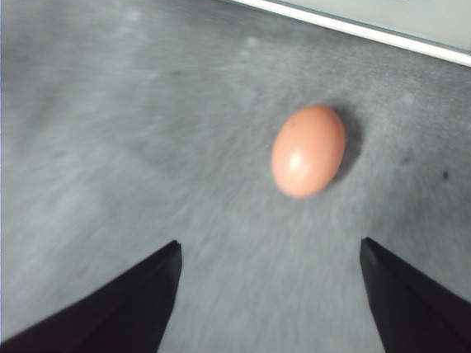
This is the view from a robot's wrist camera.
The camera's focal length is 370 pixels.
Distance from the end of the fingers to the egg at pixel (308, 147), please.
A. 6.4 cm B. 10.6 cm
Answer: B
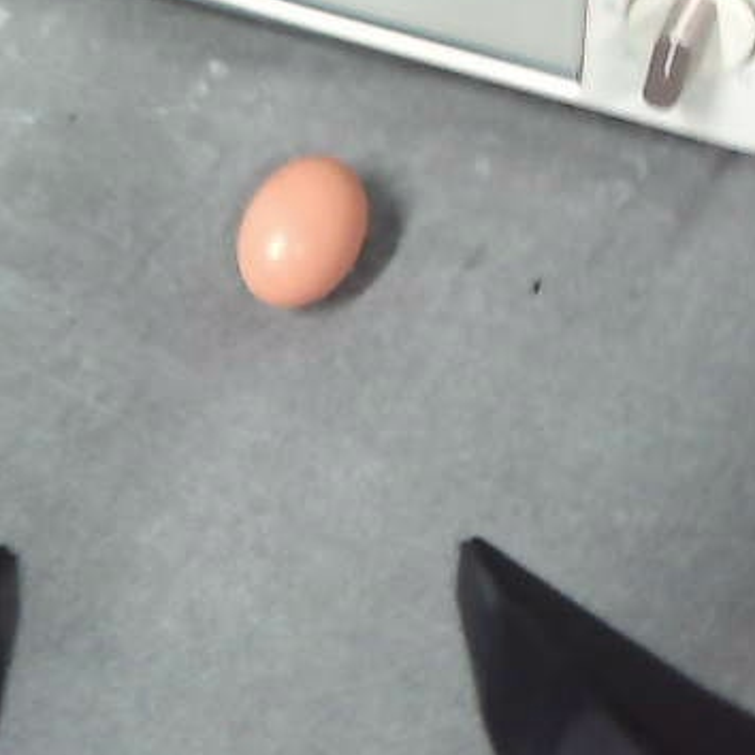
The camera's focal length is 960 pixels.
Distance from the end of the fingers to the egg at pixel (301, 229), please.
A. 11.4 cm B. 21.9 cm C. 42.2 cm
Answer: B
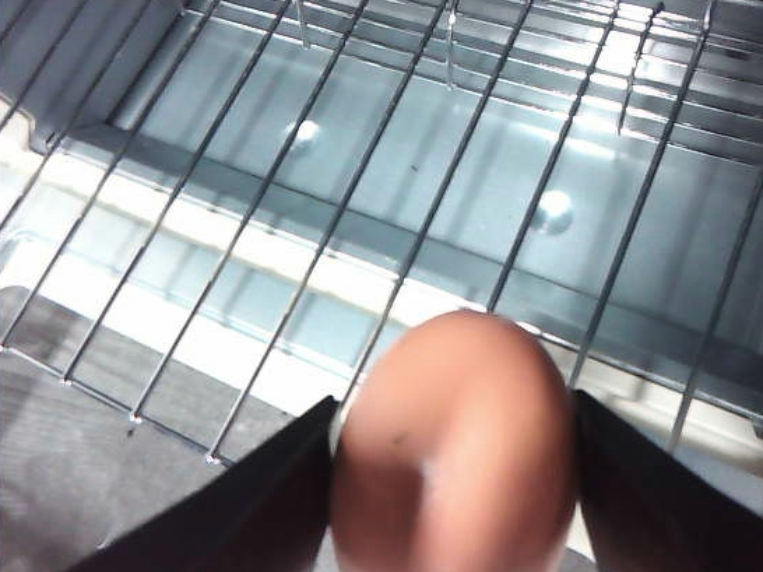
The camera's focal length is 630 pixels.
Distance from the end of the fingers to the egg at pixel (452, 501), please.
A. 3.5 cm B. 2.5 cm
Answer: A
